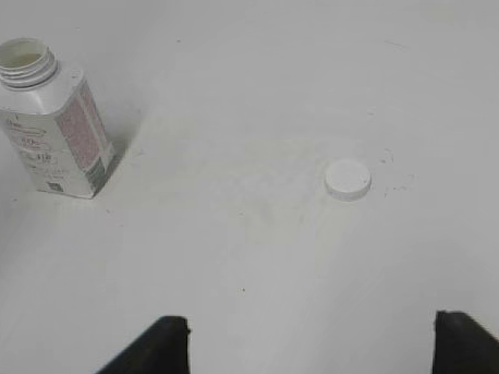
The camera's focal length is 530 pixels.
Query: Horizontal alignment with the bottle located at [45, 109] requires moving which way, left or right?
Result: left
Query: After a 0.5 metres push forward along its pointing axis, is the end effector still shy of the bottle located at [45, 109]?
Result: no
